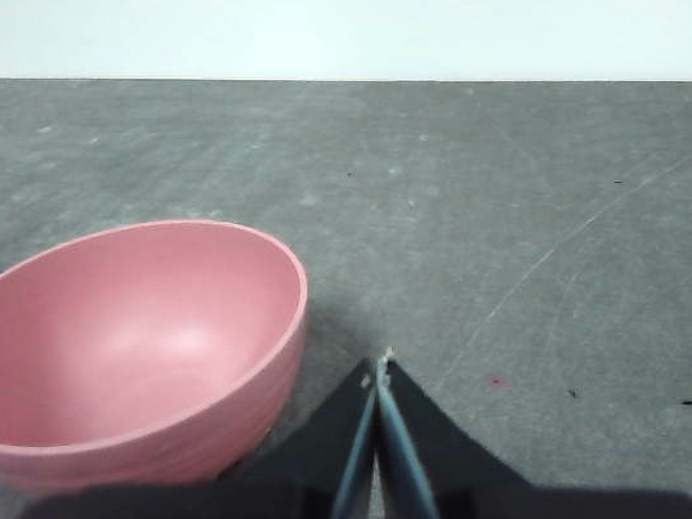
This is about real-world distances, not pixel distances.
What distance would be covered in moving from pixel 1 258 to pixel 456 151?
0.383m

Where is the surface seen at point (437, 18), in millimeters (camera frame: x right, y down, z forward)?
(112, -294, 706)

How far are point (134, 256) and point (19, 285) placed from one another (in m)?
0.053

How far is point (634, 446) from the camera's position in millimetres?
254

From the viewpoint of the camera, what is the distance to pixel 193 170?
1.794 feet

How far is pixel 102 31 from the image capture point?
31.66 inches

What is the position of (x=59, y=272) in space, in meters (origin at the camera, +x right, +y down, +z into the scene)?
(-0.140, 0.006, 0.295)

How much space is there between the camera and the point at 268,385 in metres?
0.220

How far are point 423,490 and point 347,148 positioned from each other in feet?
1.663

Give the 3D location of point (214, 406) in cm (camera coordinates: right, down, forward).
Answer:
(-4.4, 5.0, 19.9)

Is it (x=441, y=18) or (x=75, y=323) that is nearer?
(x=75, y=323)

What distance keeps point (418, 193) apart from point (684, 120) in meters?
0.309

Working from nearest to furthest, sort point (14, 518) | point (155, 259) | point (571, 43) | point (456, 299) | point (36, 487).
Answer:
point (36, 487), point (14, 518), point (155, 259), point (456, 299), point (571, 43)

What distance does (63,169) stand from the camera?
56.5 cm

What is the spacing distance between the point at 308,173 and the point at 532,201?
0.650 ft

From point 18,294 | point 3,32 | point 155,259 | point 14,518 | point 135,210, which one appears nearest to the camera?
point 14,518

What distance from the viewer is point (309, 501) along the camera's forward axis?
0.062m

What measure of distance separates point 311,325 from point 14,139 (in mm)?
476

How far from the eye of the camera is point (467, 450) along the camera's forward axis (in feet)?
0.291

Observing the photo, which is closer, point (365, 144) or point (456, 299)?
point (456, 299)

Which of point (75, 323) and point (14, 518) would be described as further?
point (75, 323)

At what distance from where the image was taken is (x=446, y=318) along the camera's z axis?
0.339m

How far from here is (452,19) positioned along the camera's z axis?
70.3 cm
